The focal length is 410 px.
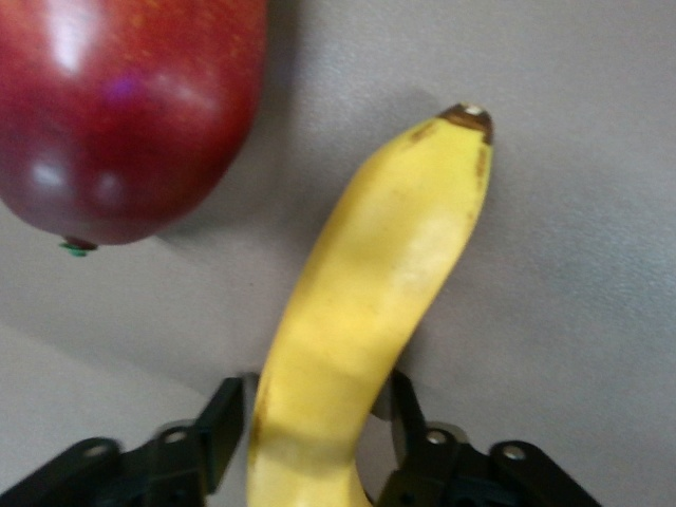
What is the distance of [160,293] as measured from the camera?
152 millimetres

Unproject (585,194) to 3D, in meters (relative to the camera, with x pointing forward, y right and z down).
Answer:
(0.126, 0.076, -0.020)

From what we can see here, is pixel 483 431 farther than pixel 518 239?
Yes

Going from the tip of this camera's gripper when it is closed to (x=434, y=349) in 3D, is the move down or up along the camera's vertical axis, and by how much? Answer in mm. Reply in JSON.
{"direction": "up", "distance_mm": 30}

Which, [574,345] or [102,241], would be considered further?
[574,345]

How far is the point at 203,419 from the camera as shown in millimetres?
126

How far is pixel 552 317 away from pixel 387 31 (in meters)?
0.11

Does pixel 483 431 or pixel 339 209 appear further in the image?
pixel 483 431

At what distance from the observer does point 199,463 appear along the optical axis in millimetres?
97

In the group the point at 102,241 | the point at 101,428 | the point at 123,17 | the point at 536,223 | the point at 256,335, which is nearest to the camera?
the point at 123,17

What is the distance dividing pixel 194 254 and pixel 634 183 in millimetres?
145

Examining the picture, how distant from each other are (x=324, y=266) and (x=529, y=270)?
0.07m

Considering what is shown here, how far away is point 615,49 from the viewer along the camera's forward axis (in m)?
0.12

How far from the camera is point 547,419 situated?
14.9 centimetres

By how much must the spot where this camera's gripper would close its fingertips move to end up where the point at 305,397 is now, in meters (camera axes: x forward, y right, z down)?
(-0.049, 0.000, -0.023)

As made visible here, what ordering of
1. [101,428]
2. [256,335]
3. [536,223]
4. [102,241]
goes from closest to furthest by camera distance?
[102,241], [536,223], [256,335], [101,428]

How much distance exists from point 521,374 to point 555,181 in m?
0.07

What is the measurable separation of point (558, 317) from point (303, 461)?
0.312 feet

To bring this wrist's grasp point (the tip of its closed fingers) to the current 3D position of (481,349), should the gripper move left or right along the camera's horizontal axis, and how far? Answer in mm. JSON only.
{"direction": "right", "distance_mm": 60}

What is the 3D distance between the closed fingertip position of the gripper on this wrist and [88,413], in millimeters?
97

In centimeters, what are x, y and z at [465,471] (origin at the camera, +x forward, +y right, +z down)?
(10.6, 3.2, 5.6)

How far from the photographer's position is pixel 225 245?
0.473 feet

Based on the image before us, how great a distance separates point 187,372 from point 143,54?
0.392ft

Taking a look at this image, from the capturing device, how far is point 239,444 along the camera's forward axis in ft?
0.55

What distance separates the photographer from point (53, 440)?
0.18 meters

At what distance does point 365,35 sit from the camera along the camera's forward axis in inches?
4.76

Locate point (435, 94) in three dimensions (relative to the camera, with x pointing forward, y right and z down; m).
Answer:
(0.123, 0.029, -0.049)
